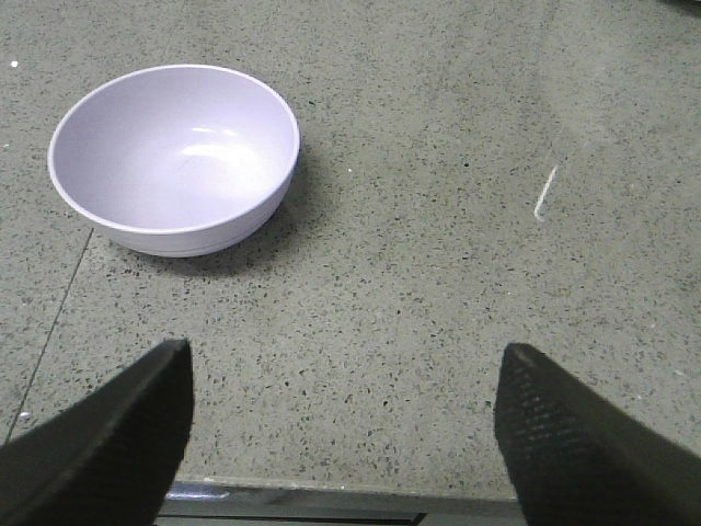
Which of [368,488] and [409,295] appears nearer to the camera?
[368,488]

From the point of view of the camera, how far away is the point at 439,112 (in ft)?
1.380

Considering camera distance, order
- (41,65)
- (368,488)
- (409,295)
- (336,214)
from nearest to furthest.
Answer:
(368,488)
(409,295)
(336,214)
(41,65)

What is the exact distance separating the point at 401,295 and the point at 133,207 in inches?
6.70

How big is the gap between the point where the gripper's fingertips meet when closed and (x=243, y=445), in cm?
16.7

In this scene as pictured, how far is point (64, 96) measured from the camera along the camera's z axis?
1.336 ft

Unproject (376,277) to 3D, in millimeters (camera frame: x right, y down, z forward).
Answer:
(16, 19, 326)

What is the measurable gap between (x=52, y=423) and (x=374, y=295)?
244 mm

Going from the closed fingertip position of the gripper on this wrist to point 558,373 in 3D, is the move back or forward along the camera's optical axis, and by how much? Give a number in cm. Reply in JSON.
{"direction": "back", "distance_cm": 1.8}

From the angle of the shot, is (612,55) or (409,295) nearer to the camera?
(409,295)

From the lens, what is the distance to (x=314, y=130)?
399 millimetres

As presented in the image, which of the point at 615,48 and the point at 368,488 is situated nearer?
the point at 368,488

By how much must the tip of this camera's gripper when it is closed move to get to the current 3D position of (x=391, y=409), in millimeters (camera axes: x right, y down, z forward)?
(21, 54, 159)

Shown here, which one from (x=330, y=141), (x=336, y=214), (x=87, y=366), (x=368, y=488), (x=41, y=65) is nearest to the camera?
(x=368, y=488)

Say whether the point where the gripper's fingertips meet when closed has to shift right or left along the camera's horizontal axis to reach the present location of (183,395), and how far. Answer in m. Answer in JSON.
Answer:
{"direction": "left", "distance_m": 0.033}

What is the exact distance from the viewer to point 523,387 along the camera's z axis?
10.6cm

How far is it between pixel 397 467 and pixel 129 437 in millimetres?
200

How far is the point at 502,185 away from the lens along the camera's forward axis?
0.377 metres

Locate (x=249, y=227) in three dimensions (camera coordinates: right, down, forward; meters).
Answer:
(-0.054, -0.010, 0.295)

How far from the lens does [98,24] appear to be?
466 mm

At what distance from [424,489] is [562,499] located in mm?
182

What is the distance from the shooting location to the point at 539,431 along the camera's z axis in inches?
3.89

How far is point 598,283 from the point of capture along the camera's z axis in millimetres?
332

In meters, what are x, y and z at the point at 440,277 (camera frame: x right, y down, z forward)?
(0.055, 0.019, 0.328)

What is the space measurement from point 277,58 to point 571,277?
11.23 inches

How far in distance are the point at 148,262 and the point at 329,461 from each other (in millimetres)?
156

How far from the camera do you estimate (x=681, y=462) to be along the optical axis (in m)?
0.074
